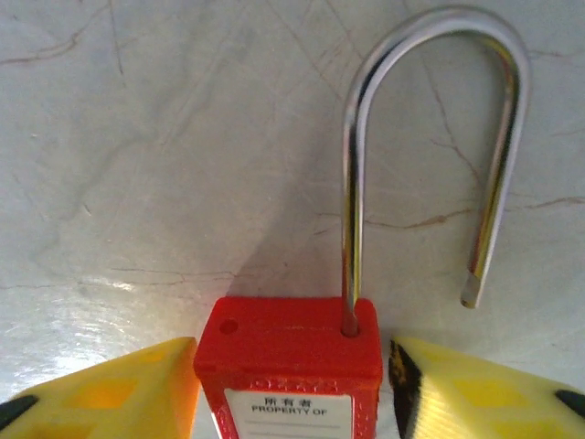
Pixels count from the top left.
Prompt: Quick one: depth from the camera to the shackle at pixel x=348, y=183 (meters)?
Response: 0.067

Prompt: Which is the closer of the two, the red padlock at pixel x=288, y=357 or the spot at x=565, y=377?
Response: red padlock at pixel x=288, y=357

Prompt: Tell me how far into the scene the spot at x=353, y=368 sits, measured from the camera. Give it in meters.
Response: 0.070

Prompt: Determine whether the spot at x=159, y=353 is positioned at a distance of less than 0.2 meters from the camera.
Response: yes

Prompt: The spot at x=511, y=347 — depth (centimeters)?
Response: 9.0

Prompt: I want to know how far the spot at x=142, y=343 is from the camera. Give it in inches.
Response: 4.1

